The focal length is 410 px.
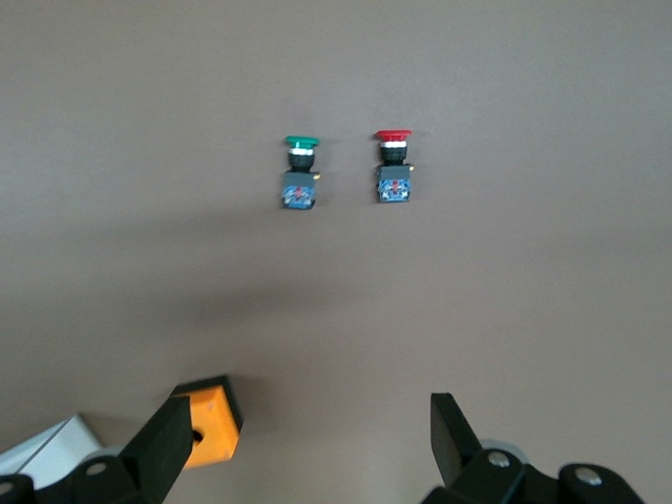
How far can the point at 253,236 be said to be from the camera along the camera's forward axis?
19.26 inches

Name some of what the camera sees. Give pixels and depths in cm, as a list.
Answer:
- red button (394, 169): 44.6 cm
- green button (301, 173): 44.6 cm

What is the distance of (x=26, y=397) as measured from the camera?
536 millimetres

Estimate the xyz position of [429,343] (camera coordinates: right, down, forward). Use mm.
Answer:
(118, 116, 523)

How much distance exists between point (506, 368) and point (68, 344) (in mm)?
570

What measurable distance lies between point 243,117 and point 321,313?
251 mm

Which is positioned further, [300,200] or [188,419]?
[300,200]

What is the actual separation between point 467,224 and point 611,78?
0.732 ft

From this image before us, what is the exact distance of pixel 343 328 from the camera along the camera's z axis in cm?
51.7

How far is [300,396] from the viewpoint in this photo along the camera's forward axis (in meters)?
0.540

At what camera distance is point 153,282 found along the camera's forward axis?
19.75 inches

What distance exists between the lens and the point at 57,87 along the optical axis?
0.448 meters

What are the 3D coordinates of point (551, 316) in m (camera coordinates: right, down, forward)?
(0.272, 0.080, 0.515)

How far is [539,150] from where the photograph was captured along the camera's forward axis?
468 mm

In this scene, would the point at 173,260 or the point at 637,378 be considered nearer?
the point at 173,260

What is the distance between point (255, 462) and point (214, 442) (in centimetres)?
10.7

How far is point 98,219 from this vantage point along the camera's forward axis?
19.01 inches

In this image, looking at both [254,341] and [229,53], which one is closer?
[229,53]
